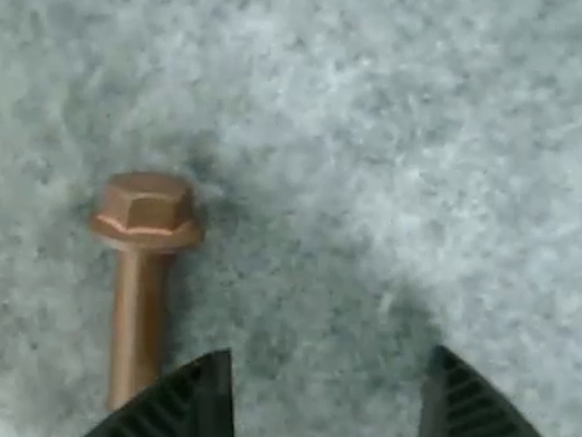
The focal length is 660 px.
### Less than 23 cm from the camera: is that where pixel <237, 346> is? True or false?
True.

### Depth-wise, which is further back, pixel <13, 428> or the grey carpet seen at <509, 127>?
pixel <13, 428>

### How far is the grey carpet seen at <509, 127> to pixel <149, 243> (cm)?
6.3

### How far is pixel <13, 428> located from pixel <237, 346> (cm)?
5.5

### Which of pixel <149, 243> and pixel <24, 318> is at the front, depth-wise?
pixel <149, 243>

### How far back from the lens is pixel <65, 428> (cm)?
13.8

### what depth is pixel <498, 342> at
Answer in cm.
12.0

